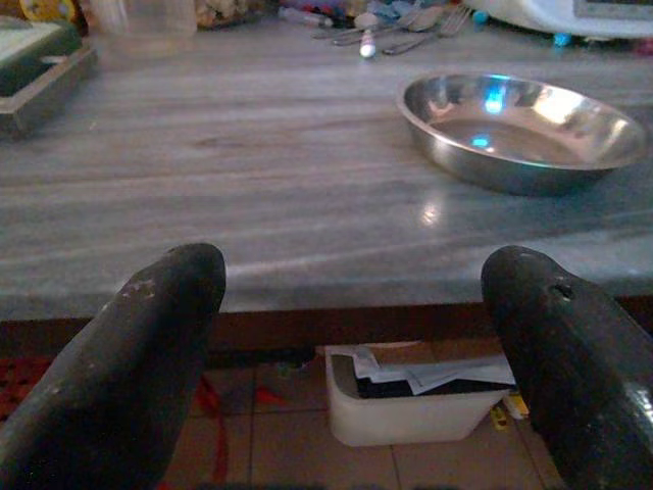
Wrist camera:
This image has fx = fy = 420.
[request] Which of the spot at pixel [440, 198] and the spot at pixel [359, 381] is at the front, depth-wise?
[reply] the spot at pixel [440, 198]
[request] distance the spot at pixel [440, 198] and the spot at pixel [390, 130]
[reply] 8.1 centimetres
[request] From the camera, how far is the spot at pixel [91, 76]?
[reply] 33.6 centimetres
